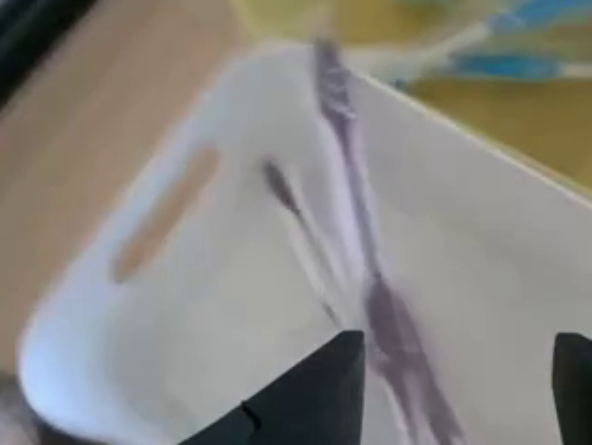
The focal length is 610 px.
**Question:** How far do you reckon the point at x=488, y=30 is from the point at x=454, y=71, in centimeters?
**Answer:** 2.9cm

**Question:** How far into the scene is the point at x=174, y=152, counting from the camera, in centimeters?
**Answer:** 20.4cm

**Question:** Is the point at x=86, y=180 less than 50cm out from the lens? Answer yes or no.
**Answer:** Yes

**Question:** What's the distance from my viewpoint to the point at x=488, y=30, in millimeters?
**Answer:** 237mm

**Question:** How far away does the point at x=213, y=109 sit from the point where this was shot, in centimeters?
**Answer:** 20.7cm

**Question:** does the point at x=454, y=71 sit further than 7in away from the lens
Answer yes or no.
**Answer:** Yes

